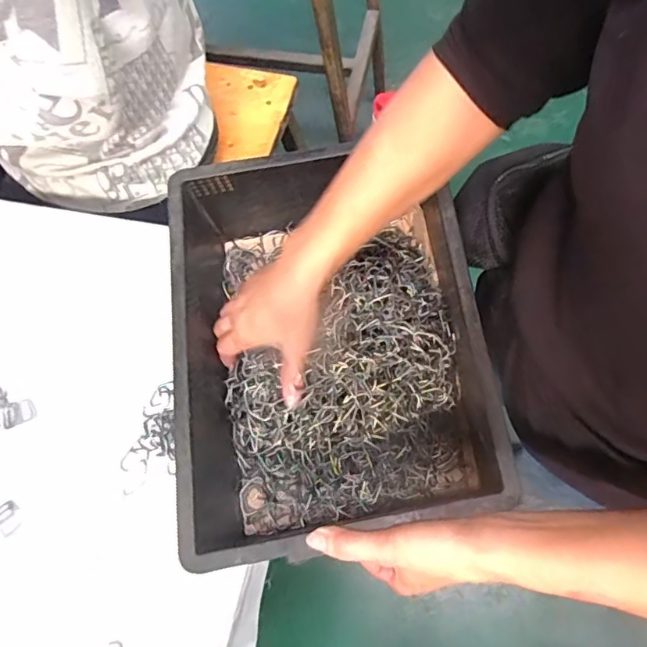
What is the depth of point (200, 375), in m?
0.417
